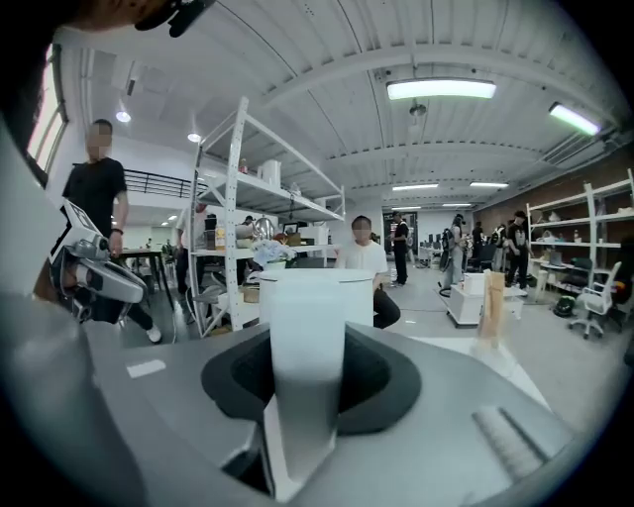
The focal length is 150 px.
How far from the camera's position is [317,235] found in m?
1.620

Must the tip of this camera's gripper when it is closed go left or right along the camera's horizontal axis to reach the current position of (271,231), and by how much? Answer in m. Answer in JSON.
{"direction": "left", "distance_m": 0.281}

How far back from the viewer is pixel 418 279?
3365mm

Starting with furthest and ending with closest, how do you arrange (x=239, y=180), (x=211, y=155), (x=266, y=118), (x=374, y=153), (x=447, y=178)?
1. (x=447, y=178)
2. (x=374, y=153)
3. (x=266, y=118)
4. (x=211, y=155)
5. (x=239, y=180)

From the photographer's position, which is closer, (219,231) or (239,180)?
(239,180)

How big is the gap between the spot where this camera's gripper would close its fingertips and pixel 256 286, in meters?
1.012

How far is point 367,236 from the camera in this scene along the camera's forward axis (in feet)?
4.790

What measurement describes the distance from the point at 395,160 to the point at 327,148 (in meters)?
1.599

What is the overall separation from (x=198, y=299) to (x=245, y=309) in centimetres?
42.6

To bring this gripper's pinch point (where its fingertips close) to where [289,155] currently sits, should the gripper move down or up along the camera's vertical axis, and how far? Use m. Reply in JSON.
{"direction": "up", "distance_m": 0.882}

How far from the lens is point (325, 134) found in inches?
84.86

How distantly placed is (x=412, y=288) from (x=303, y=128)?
3.674 m

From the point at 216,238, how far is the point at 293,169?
3.585 ft

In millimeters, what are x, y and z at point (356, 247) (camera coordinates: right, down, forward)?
(446, -8, 1552)

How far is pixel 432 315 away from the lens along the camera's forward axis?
5.539 feet

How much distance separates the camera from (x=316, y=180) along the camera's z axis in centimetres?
180.9

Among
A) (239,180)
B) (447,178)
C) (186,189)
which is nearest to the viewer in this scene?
(239,180)

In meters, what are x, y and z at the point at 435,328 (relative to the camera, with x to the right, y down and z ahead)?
(1.464, 0.972, 1.389)

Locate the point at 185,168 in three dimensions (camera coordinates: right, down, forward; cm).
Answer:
(-492.0, -303.8, 431.5)

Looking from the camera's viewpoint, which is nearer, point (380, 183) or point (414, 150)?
point (414, 150)

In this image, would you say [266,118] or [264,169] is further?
[266,118]

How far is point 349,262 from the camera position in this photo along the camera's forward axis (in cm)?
155.8

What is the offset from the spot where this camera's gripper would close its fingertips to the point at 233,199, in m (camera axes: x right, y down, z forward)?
(-0.407, -0.301, 0.592)

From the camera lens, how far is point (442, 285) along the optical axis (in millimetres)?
2529

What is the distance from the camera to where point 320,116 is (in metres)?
1.745

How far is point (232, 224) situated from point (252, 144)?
2.541 feet

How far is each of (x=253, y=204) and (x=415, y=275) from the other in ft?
14.464
